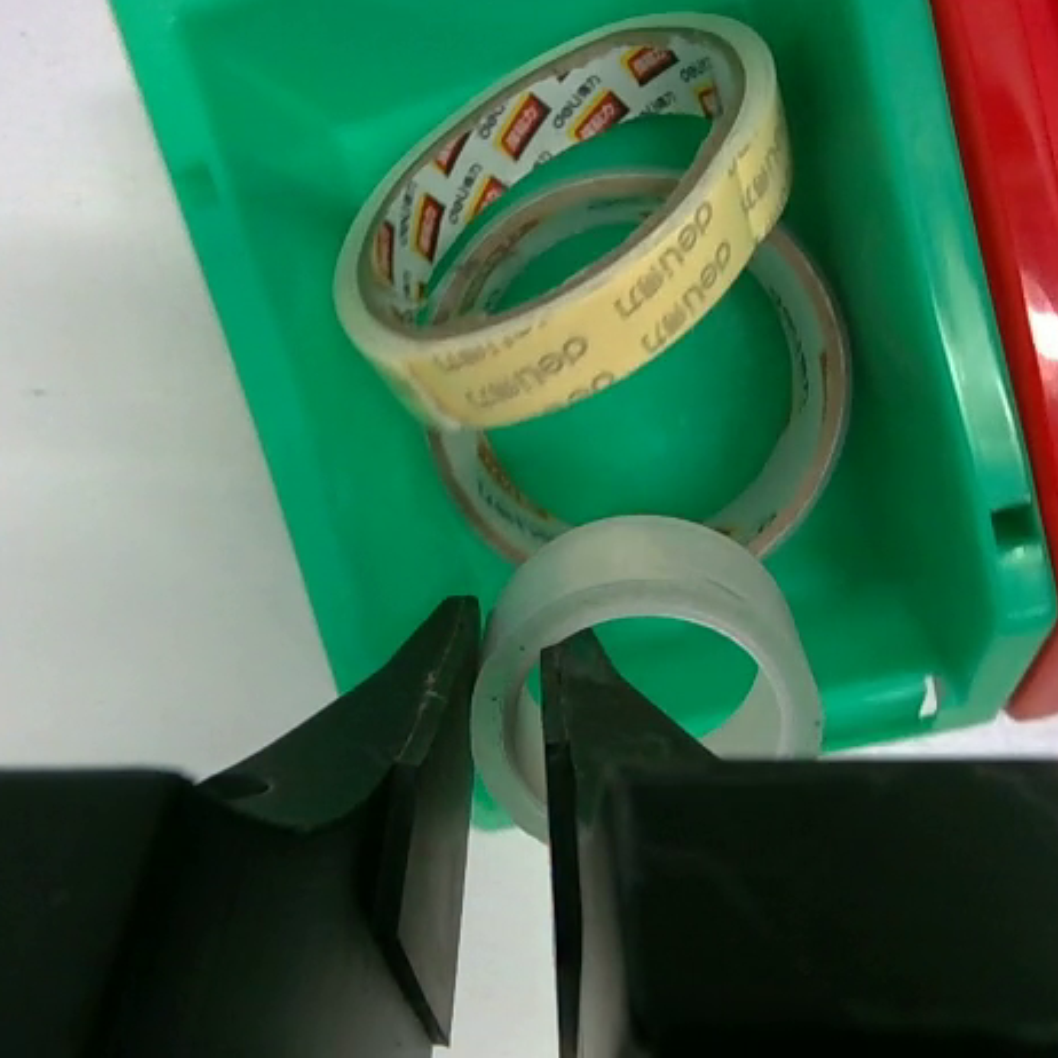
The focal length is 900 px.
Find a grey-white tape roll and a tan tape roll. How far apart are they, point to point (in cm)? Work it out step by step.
Grey-white tape roll: at (621, 566), depth ≈ 12.4 cm
Tan tape roll: at (516, 365), depth ≈ 14.3 cm
Offset in the image plane ≈ 3.5 cm
Depth offset = 14.3 - 12.4 = 1.9 cm
Straight-line distance = √(offset in the image plane² + depth offset²) = √(3.5² + 1.9²) = 4.0 cm
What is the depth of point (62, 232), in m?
0.231
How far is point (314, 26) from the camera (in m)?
0.153
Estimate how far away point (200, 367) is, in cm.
23.3
